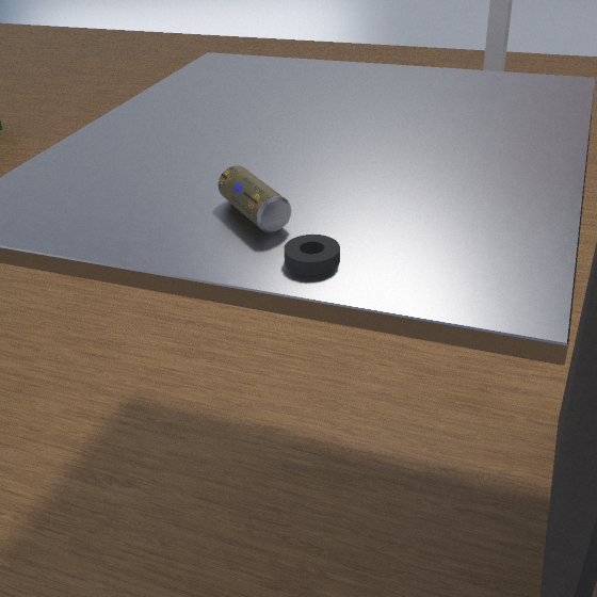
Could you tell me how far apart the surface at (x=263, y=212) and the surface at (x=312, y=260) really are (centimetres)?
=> 12.0
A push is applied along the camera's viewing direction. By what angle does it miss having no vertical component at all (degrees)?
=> 33
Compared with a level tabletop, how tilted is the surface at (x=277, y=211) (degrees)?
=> 90
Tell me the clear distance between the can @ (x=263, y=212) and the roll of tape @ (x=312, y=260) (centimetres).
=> 5.4
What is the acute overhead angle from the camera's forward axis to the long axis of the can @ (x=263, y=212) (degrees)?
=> 28
